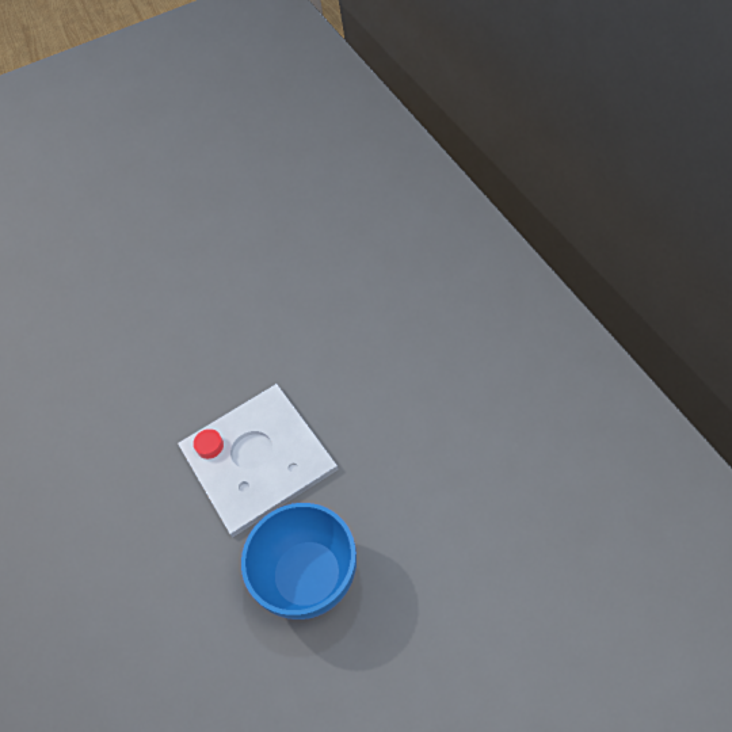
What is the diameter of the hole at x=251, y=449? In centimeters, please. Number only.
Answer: 4.6
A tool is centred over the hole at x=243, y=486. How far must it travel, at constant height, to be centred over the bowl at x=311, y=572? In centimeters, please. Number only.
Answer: 11.6
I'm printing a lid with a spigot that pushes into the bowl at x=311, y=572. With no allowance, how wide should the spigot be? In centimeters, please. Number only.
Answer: 9.5
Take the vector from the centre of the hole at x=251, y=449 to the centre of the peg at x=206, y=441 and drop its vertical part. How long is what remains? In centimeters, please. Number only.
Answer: 4.7
